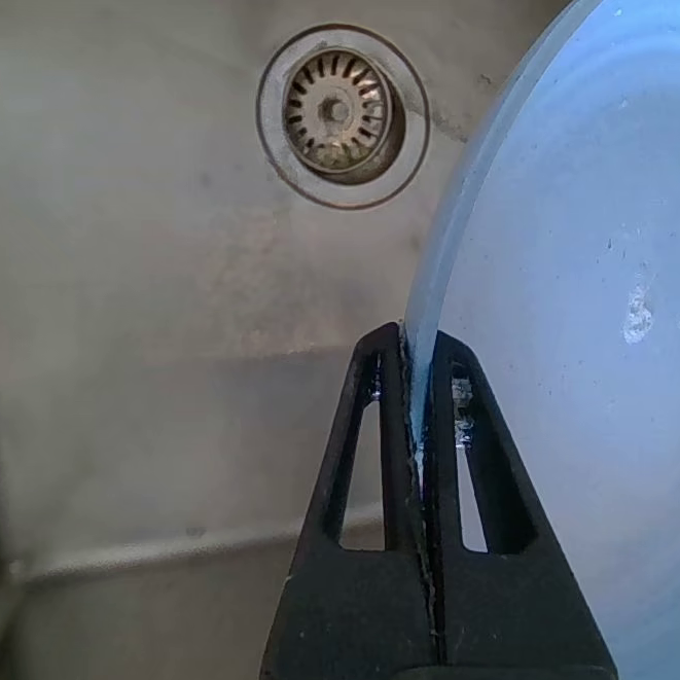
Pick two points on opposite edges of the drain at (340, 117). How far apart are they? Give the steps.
True size ≈ 12.5 cm
Endpoints: (257, 117), (428, 117)
Size in the image = 428 - 257 = 171 px
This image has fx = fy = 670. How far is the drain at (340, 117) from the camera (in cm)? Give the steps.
Depth = focal length * true size / size in the image = 670 * 12.5 / 171 = 49.0 cm
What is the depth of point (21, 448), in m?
0.395
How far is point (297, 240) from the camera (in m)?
0.455
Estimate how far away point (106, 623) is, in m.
0.368
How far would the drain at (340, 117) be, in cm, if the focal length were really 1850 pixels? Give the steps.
Depth = focal length * true size / size in the image = 1850 * 12.5 / 171 = 135.2 cm
